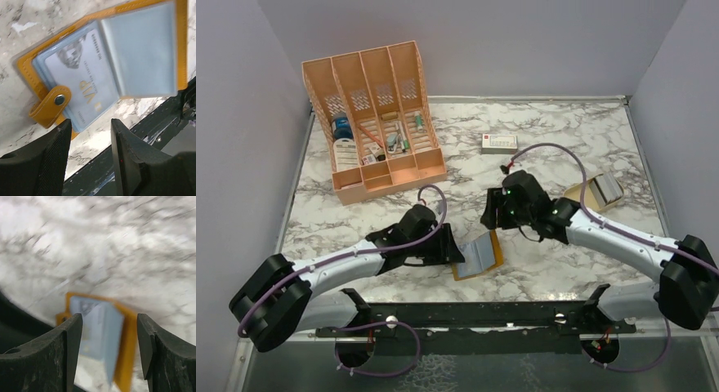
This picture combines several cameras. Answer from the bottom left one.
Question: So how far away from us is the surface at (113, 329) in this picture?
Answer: 9.3 inches

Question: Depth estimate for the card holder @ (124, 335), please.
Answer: 9.5 inches

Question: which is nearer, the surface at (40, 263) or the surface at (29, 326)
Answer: the surface at (29, 326)

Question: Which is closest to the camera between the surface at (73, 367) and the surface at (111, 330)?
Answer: the surface at (73, 367)

